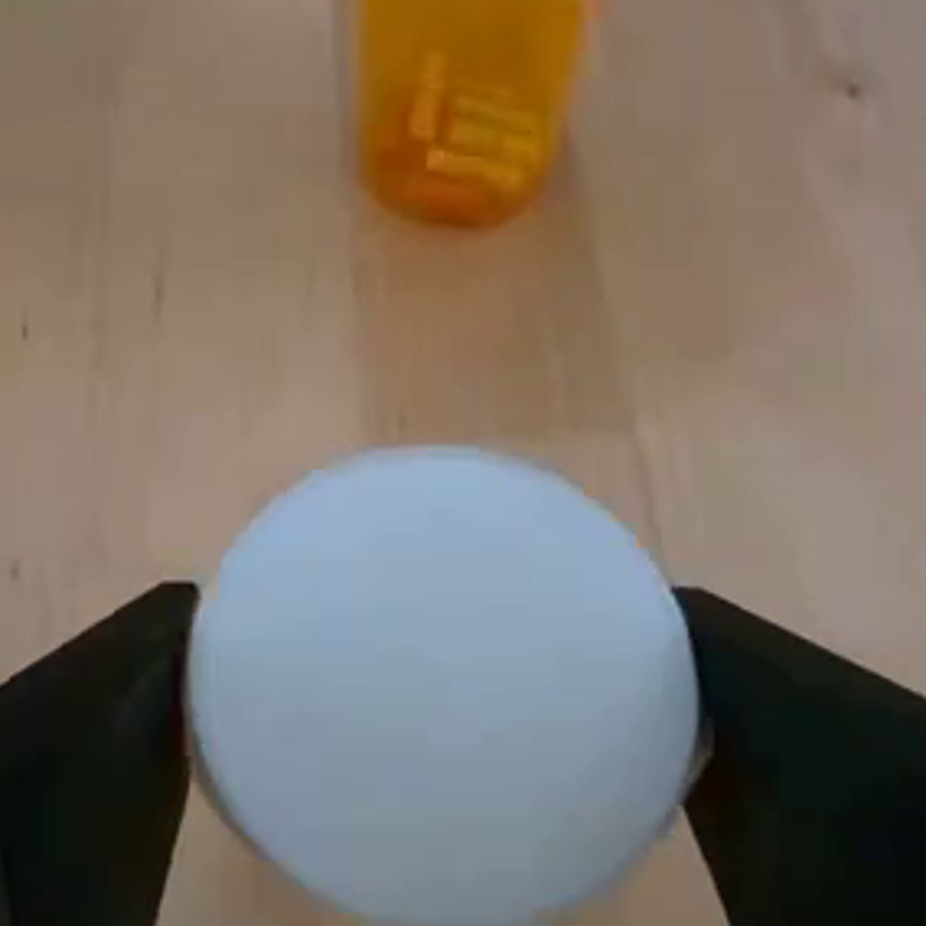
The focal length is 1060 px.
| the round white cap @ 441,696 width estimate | 0.043 metres. |
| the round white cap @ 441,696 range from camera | 0.089 metres. |
